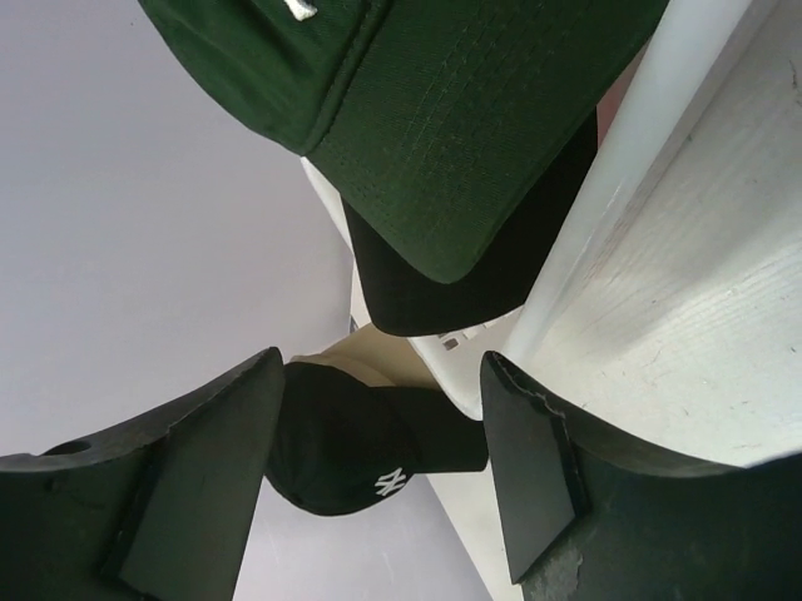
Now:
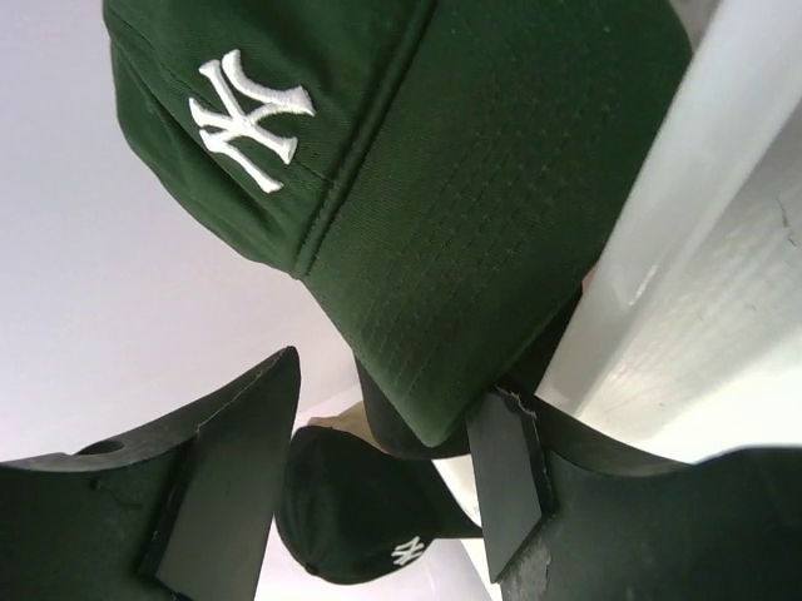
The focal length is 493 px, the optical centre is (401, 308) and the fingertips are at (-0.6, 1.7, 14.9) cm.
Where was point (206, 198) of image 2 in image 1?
[226, 41]
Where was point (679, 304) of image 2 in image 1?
[680, 191]
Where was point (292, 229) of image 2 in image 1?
[322, 64]
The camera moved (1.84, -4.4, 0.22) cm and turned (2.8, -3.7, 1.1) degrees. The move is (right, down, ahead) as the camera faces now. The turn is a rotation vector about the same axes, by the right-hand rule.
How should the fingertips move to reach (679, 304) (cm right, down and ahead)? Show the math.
Match in image 1: (680, 191)
Lens distortion: small
Without the rotation = (680, 191) rotated by (-2.8, 3.7, -1.1) degrees = (718, 206)
Disparity in y = 206 − 304 = -98 px
Pixels from centre = 206 − 308 = -102 px
Depth = (focal length × move down − pixels from centre × move ahead) ÷ disparity = (493 × (-4.4) − (-102) × 0.22) ÷ (-98) = (-2169.2 − (-22.44)) ÷ (-98) = -2146.76 ÷ (-98) = 21.9 cm
Right of the camera ≈ 12.5 cm
Down from the camera ≈ -0.1 cm
Offset = (right, down, depth) − fingertips = (12.5, -0.1, 21.9) − (-0.6, 1.7, 14.9) = (13.1, -1.8, 7.0) cm
Between the fingers? no
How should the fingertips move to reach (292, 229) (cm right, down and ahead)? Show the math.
Match in image 1: (322, 64)
Lens distortion: small
Without the rotation = (322, 64) rotated by (-2.8, 3.7, -1.1) degrees = (351, 96)
Disparity in y = 96 − 229 = -133 px
Pixels from centre = 96 − 308 = -212 px
Depth = (focal length × move down − pixels from centre × move ahead) ÷ disparity = (493 × (-4.4) − (-212) × 0.22) ÷ (-133) = (-2169.2 − (-46.64)) ÷ (-133) = -2122.56 ÷ (-133) = 16.0 cm
Right of the camera = (x − centre x) × depth ÷ focal length = (292 − 401) × 16.0 ÷ 493 = -3.5 cm
Down from the camera = (y − centre y) × depth ÷ focal length = (229 − 308) × 16.0 ÷ 493 = -2.6 cm
Offset = (right, down, depth) − fingertips = (-3.5, -2.6, 16.0) − (-0.6, 1.7, 14.9) = (-2.9, -4.3, 1.1) cm
Between the fingers? no
